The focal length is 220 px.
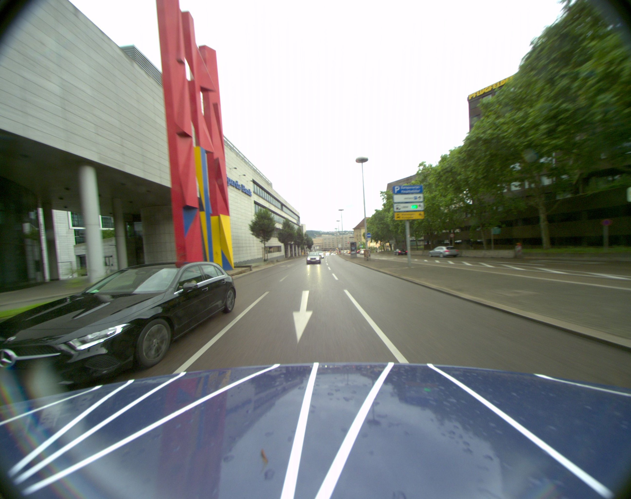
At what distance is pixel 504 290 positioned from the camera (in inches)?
267

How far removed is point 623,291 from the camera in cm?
640

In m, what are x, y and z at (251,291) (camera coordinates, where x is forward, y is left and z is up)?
(9.65, 2.83, -1.71)

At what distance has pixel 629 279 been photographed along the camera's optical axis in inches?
321

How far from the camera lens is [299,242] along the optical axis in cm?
5848

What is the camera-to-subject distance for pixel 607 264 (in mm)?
12991

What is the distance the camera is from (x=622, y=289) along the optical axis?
648cm

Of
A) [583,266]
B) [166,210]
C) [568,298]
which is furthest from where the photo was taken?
[166,210]

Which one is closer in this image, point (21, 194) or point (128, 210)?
point (21, 194)

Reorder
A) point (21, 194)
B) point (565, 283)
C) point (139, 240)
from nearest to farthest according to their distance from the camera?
point (565, 283), point (21, 194), point (139, 240)

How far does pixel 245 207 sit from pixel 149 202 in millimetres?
12666

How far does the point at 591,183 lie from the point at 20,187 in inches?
2034

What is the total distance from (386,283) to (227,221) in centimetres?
1187

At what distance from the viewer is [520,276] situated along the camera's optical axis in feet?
31.9

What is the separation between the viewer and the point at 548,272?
35.3 ft

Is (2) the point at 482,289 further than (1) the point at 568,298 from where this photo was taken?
Yes

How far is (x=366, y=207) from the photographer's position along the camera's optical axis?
2565 centimetres

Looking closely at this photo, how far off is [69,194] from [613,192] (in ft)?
154

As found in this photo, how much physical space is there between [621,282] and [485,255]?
756 inches

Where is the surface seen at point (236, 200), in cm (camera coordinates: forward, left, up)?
(3071, 1108, 706)

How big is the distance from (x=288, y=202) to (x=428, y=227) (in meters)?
39.2

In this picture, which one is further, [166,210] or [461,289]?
[166,210]

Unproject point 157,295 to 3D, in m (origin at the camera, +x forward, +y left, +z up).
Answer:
(4.63, 3.33, -0.91)
